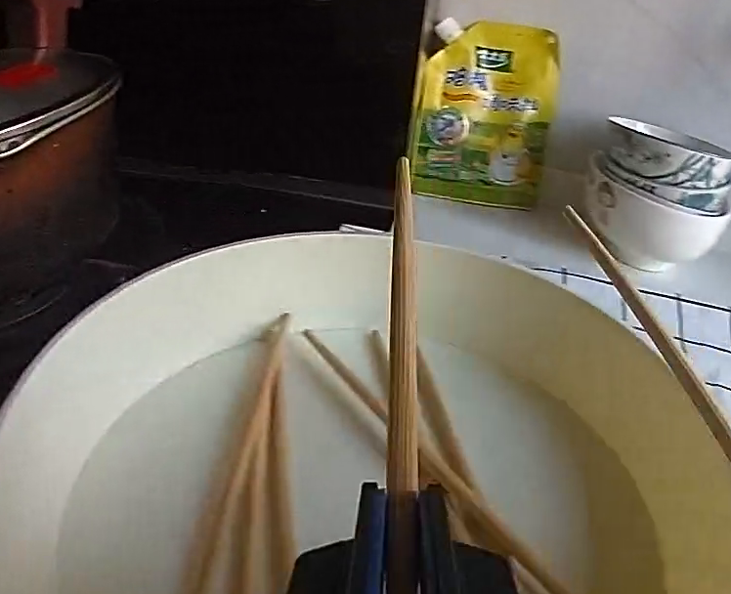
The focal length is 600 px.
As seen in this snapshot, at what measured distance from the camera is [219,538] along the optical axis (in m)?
0.216

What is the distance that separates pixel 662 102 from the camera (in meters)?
0.504

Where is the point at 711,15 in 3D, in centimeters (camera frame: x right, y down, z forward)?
(31.5, -27.3, 44.6)

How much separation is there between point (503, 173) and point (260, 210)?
225 millimetres

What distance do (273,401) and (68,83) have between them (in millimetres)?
199

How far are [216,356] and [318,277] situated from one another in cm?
6.8

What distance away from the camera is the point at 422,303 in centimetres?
32.6

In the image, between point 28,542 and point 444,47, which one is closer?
point 28,542

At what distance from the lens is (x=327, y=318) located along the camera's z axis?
1.082 feet

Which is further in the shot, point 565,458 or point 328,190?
point 328,190

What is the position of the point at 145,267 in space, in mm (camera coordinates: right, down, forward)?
(-126, -19, 327)

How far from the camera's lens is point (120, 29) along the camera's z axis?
0.498 meters

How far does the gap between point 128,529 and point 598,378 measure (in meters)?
0.231

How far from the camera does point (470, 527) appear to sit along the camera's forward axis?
0.759 feet

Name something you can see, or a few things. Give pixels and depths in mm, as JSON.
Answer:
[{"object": "big round cream basin", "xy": [90, 361], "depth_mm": 245}]

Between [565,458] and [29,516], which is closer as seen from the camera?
[29,516]

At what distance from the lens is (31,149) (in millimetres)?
249

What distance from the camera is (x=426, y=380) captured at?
0.305 metres
